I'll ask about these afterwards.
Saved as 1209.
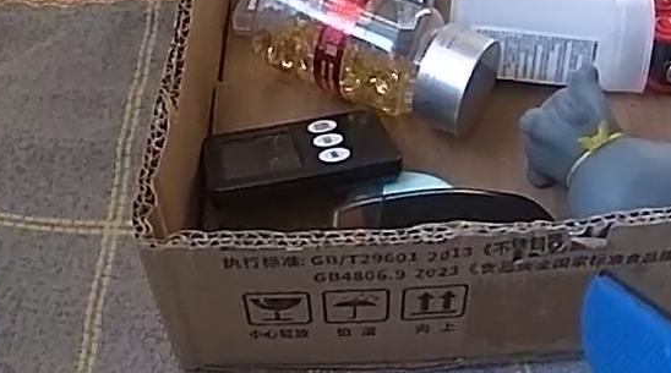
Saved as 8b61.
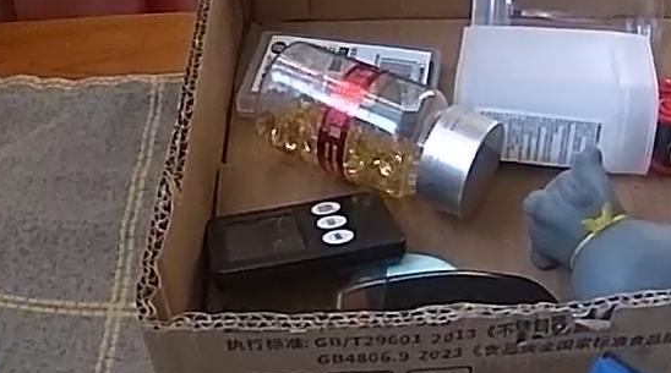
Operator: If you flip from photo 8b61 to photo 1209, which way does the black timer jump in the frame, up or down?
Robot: Up.
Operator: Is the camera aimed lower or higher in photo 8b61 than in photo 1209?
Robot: Higher.
